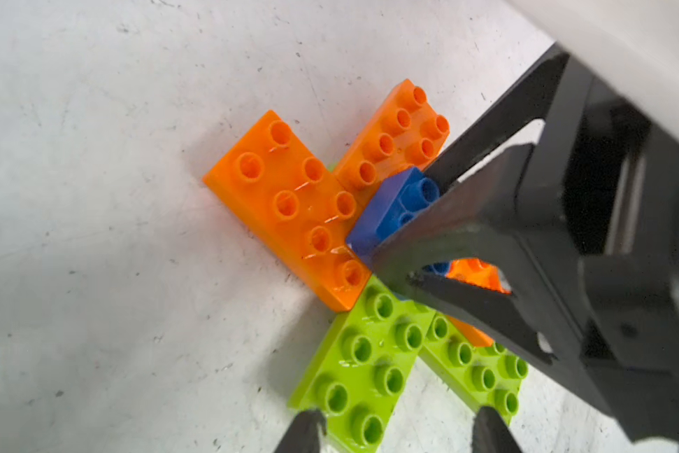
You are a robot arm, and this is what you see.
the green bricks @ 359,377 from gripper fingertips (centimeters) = 6
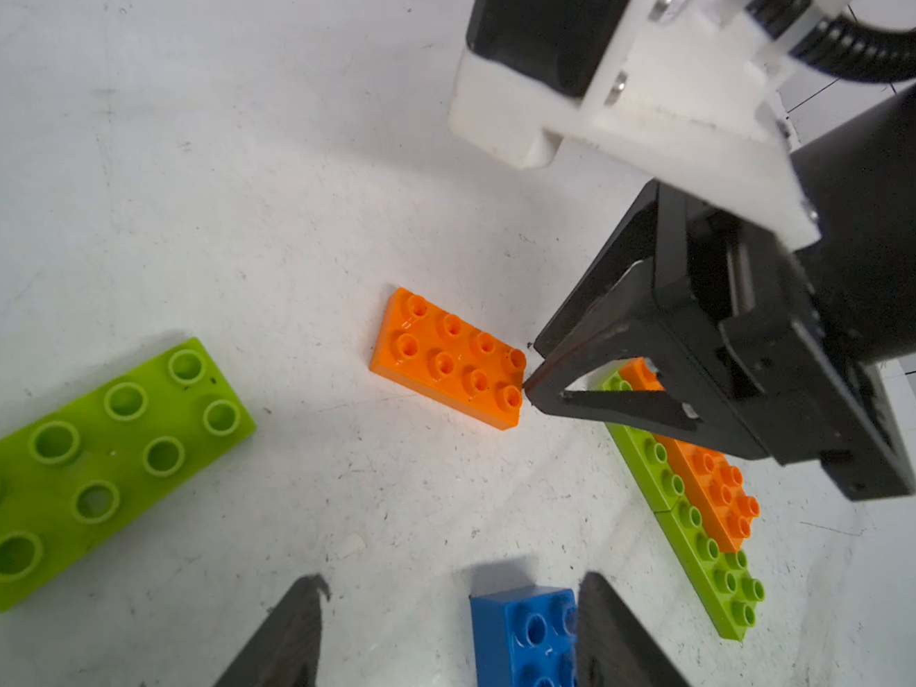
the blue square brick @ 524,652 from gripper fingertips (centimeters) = 7
